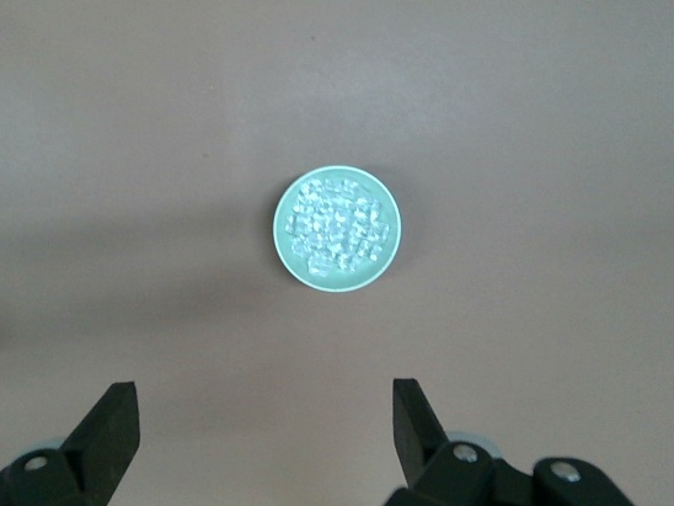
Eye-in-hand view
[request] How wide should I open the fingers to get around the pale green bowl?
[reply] ~137 mm
